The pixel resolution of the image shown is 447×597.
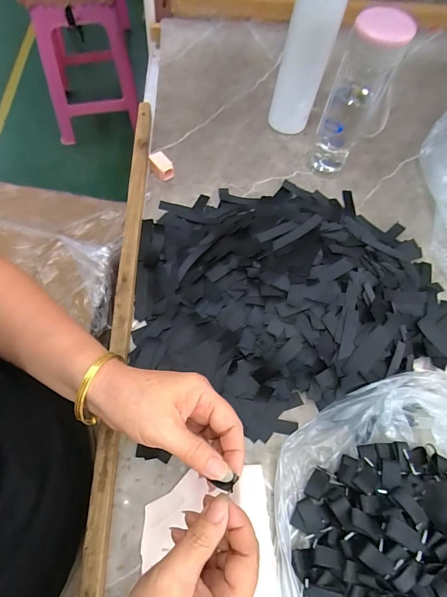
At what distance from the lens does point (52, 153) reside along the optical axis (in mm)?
1620

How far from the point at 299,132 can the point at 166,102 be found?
23.5cm

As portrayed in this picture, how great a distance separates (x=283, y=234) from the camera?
0.406m

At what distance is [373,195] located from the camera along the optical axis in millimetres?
544

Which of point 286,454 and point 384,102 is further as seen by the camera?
point 384,102

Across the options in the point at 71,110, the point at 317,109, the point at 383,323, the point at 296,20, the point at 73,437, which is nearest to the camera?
the point at 73,437

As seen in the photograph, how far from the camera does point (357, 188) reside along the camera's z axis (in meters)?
0.550

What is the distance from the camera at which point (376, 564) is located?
0.271m

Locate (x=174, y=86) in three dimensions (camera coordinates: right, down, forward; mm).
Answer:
(-90, -371, 624)

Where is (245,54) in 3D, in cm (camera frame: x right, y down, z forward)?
(3.9, -45.9, 68.4)

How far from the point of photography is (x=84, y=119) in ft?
4.737

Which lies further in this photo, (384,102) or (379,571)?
(384,102)

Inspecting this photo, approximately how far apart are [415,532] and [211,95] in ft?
2.232

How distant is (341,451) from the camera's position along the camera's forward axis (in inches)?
13.61

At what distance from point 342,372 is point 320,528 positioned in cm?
15.2

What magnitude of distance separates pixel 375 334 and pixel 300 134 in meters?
0.388

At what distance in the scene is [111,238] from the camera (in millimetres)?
707

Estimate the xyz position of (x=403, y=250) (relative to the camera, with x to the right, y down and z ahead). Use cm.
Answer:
(25.2, -6.3, 49.1)

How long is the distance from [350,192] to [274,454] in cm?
40.5

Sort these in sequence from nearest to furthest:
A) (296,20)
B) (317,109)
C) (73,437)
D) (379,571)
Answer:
(379,571)
(73,437)
(296,20)
(317,109)

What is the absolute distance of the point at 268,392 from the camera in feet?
1.201

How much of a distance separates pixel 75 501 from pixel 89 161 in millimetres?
1618

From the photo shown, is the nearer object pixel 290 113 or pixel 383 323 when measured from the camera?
pixel 383 323
